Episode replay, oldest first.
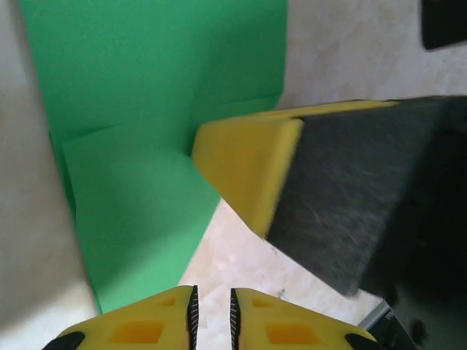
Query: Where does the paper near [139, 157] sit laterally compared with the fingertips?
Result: left by 25 millimeters
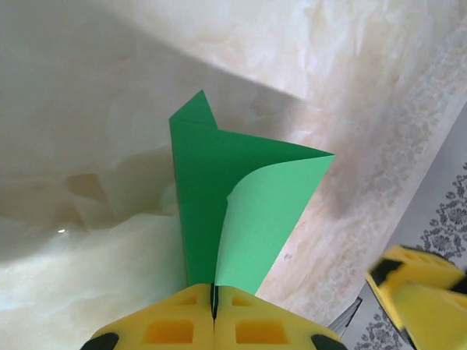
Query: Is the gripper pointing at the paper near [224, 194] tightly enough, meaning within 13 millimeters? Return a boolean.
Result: false
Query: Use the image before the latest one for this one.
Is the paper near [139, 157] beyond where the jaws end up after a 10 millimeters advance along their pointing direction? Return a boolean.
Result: true
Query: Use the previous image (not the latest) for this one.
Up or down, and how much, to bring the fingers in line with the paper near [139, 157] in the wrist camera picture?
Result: up by 38 millimeters
